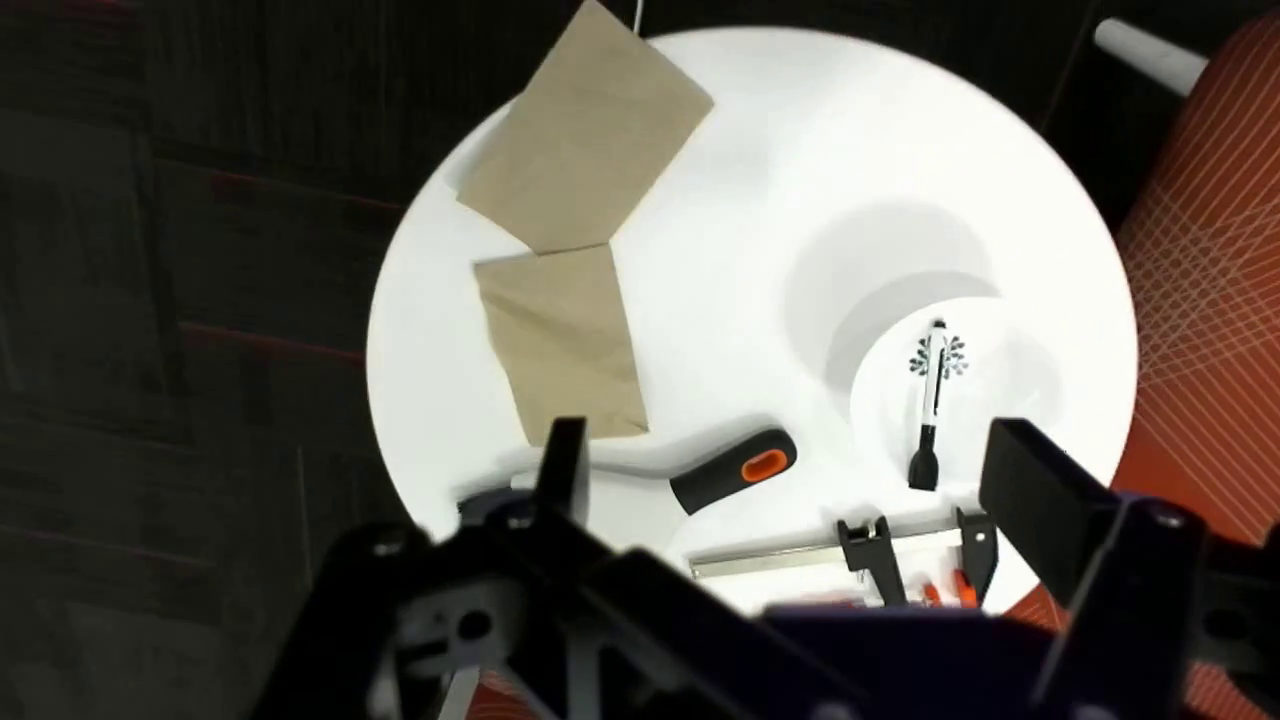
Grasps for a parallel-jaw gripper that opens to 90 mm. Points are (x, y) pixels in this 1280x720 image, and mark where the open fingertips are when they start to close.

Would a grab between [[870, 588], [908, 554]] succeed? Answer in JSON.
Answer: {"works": true}

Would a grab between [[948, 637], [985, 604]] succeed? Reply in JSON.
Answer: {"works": false, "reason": "misses"}

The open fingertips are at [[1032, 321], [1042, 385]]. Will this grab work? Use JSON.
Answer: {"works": false, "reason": "too_narrow"}

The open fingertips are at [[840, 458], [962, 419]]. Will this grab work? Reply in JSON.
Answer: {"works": true}

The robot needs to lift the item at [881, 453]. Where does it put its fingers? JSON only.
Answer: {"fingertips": [[901, 365], [952, 381]]}

